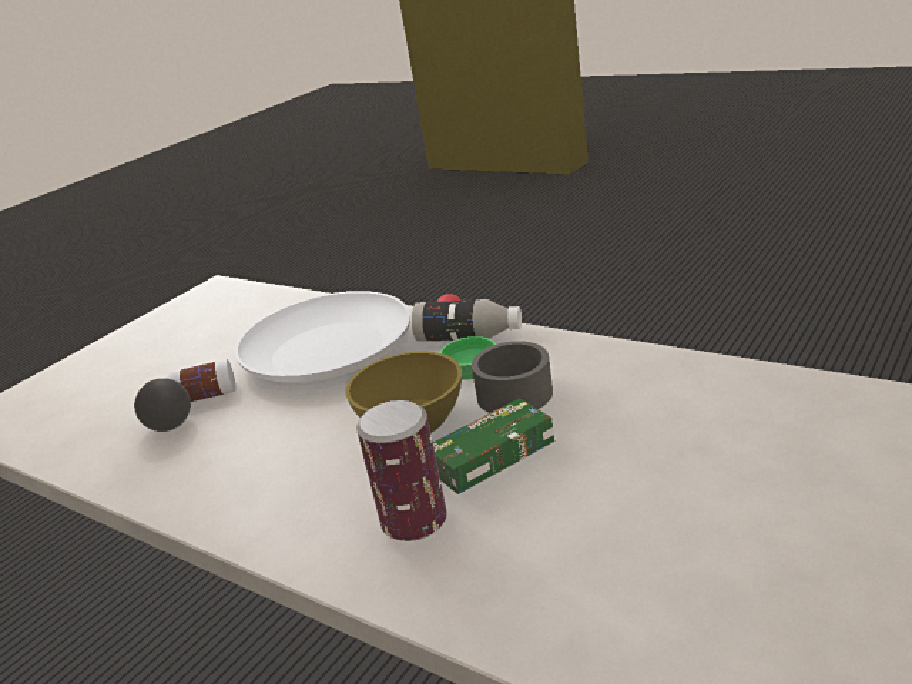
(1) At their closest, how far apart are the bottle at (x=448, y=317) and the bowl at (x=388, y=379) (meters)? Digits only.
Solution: 0.109
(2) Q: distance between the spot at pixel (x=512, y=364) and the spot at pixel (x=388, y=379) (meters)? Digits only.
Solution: 0.152
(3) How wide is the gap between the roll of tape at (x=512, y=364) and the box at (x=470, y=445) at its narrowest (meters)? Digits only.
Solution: 0.015
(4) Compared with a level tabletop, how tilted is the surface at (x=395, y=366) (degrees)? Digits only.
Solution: 74
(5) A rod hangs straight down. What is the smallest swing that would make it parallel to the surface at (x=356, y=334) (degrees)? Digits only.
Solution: 90
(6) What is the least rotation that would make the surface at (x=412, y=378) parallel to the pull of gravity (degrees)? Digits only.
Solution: 29
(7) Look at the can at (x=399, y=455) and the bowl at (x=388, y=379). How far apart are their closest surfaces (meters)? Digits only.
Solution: 0.084
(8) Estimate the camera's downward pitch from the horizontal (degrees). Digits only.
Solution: 27
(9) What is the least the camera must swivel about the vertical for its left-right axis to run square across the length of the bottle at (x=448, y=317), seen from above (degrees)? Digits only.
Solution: 73
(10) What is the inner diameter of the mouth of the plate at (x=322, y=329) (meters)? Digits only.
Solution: 0.237
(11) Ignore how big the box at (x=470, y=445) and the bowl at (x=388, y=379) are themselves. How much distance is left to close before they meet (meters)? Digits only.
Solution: 0.036
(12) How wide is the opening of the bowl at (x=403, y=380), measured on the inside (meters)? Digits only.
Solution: 0.126
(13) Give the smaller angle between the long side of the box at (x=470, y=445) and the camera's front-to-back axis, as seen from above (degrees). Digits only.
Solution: 61
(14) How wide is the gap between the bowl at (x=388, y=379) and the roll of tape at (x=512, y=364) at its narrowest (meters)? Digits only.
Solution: 0.014
